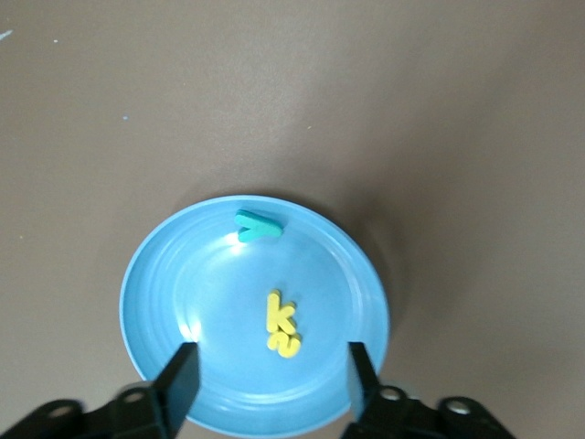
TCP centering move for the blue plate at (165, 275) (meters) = left 0.088, up 0.013
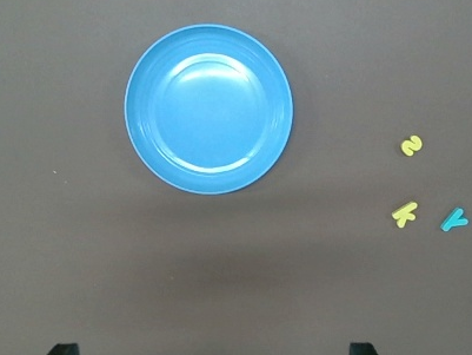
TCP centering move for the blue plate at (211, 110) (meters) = left 0.031, up 0.113
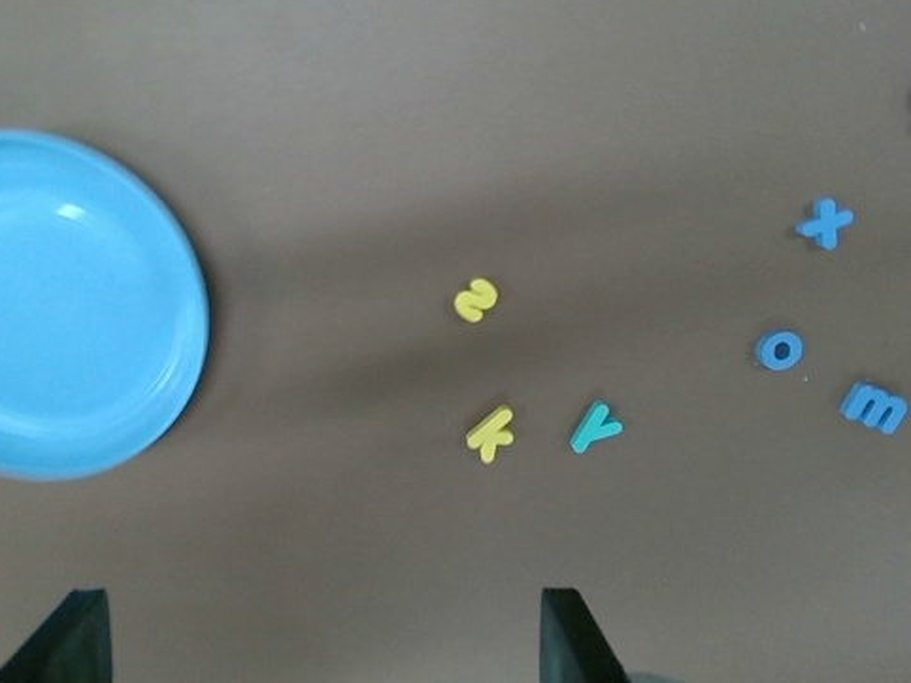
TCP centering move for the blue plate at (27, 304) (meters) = left 0.191, up 0.054
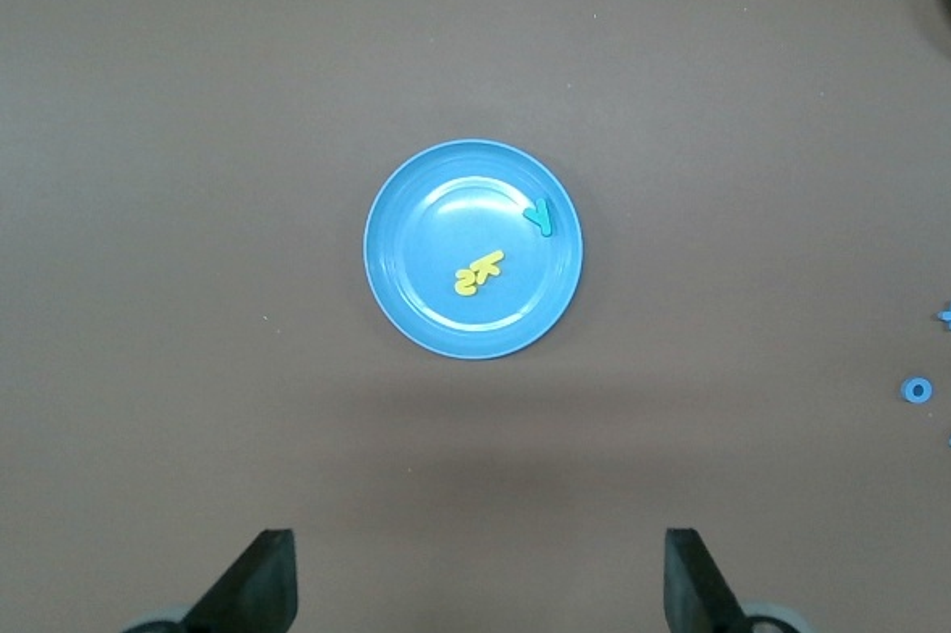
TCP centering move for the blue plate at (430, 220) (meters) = left 0.075, up 0.104
